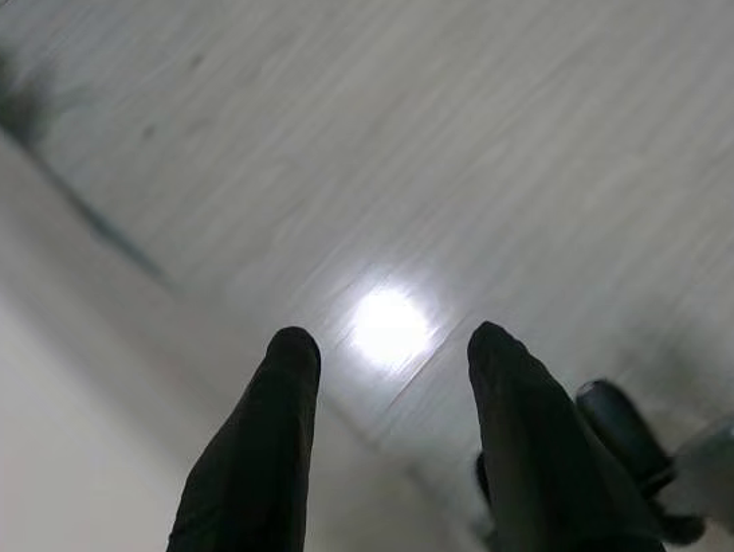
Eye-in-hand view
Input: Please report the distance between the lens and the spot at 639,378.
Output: 65.6 centimeters
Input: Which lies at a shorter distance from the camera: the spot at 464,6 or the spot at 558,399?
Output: the spot at 558,399
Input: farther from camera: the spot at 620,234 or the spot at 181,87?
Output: the spot at 181,87
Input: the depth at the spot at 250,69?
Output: 79.3 centimeters
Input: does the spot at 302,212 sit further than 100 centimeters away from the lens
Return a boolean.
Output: false
